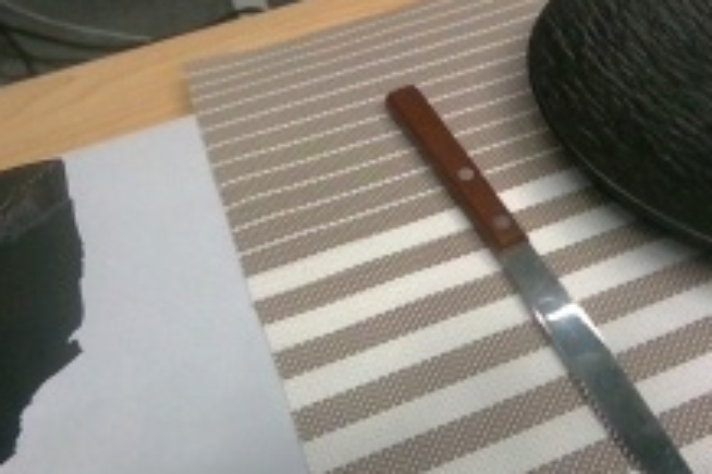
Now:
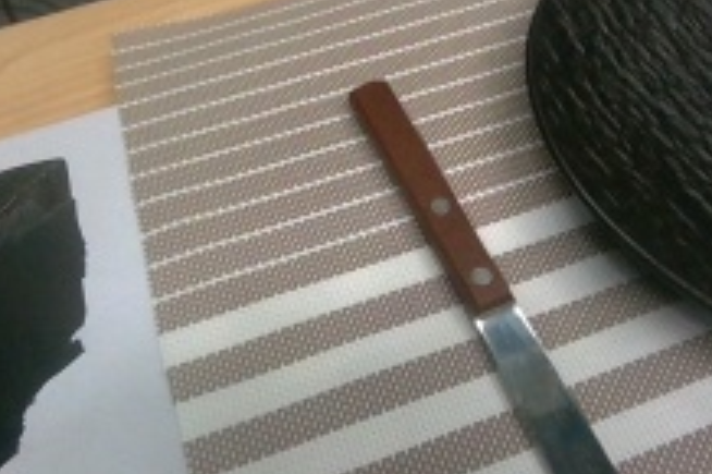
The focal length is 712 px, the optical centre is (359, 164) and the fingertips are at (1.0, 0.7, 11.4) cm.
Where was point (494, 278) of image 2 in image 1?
[512, 224]
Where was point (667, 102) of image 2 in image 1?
[642, 94]
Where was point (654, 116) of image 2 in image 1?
[632, 103]
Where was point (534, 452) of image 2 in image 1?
[550, 350]
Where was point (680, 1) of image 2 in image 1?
[650, 19]
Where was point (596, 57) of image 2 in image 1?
[584, 61]
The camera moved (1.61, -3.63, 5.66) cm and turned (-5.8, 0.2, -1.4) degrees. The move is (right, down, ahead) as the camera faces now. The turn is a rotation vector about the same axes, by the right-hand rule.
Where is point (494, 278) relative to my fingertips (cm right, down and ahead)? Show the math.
In image 1: (512, 224)
Lens distortion: small
With the camera's turn undone = (512, 224) rotated by (5.8, -0.2, 1.4) degrees = (508, 155)
Parallax in y = 155 - 278 = -123 px
Pixels from centre = 155 - 164 = -9 px
Depth = (focal length * move down - pixels from centre * move ahead) / parallax = (712 * (-3.63) - (-9) * 5.66) / (-123) = (-2584.56 - (-50.94)) / (-123) = -2533.62 / (-123) = 20.6 cm
Right of the camera = (x - centre x) * depth / focal length = (494 - 359) * 20.6 / 712 = 3.9 cm
Down from the camera = (y - centre y) * depth / focal length = (278 - 164) * 20.6 / 712 = 3.3 cm
From the fingertips = (right, down, depth) - fingertips = (3.9, 3.3, 20.6) - (1.0, 0.7, 11.4) = (2.9, 2.6, 9.2) cm
Is that point where the fingertips would close? no
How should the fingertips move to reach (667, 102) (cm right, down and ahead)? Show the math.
In image 1: (642, 94)
Lens distortion: small
With the camera's turn undone = (642, 94) rotated by (5.8, -0.2, 1.4) degrees = (646, 27)
Parallax in y = 27 - 102 = -75 px
Pixels from centre = 27 - 164 = -137 px
Depth = (focal length * move down - pixels from centre * move ahead) / parallax = (712 * (-3.63) - (-137) * 5.66) / (-75) = (-2584.56 - (-775.42)) / (-75) = -1809.14 / (-75) = 24.1 cm
Right of the camera = (x - centre x) * depth / focal length = (667 - 359) * 24.1 / 712 = 10.4 cm
Down from the camera = (y - centre y) * depth / focal length = (102 - 164) * 24.1 / 712 = -2.1 cm
From the fingertips = (right, down, depth) - fingertips = (10.4, -2.1, 24.1) - (1.0, 0.7, 11.4) = (9.4, -2.8, 12.7) cm
Is that point where the fingertips would close? no
